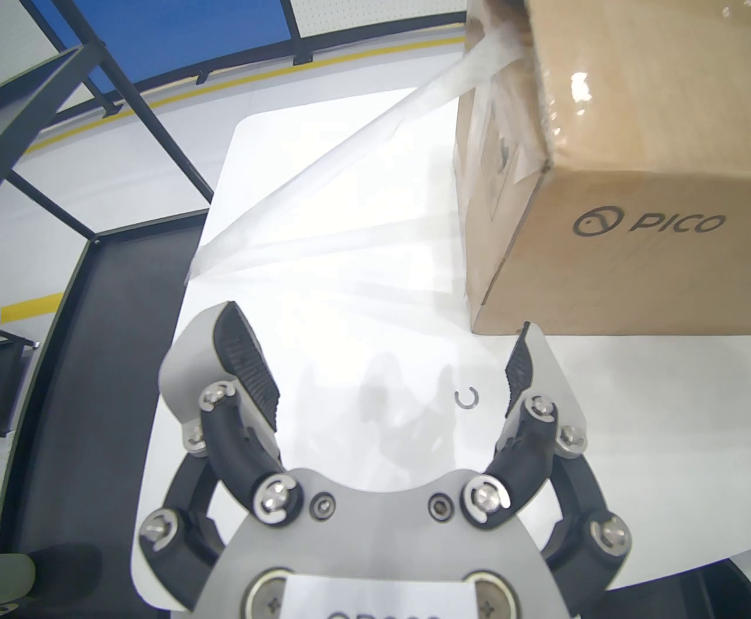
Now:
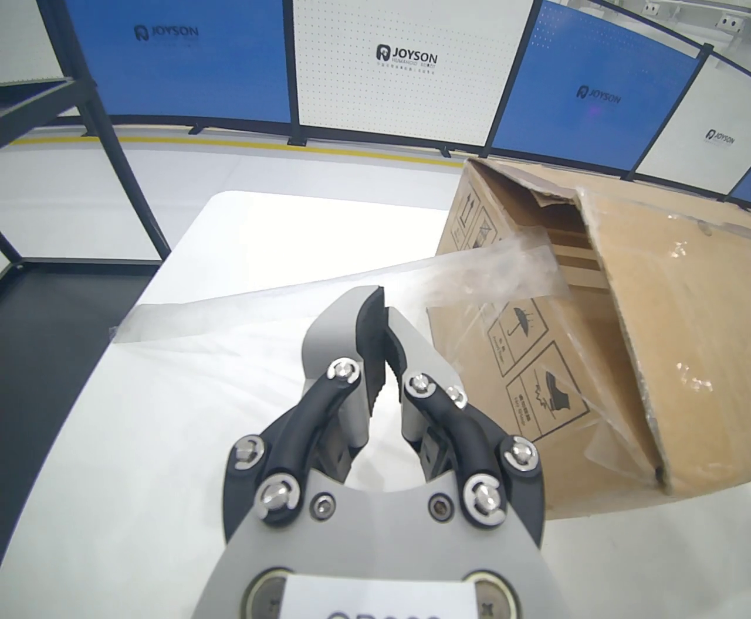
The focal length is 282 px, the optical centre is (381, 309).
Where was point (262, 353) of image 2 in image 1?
[312, 252]
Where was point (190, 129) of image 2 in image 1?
[196, 79]
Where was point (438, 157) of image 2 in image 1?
[465, 34]
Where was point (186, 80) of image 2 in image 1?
[179, 25]
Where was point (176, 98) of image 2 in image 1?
[175, 49]
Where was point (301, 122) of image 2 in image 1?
[302, 34]
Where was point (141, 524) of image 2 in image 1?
hidden
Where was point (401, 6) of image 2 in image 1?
out of view
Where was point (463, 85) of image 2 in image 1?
out of view
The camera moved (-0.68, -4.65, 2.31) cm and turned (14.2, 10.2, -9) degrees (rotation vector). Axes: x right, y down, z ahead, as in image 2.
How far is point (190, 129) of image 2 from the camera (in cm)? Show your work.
Match in image 1: (196, 79)
Lens distortion: too large to triangulate
Depth by eye ≈ 193.5 cm
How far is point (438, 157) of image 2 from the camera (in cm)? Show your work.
Match in image 1: (465, 34)
Lens distortion: too large to triangulate
Depth by eye ≈ 219.8 cm
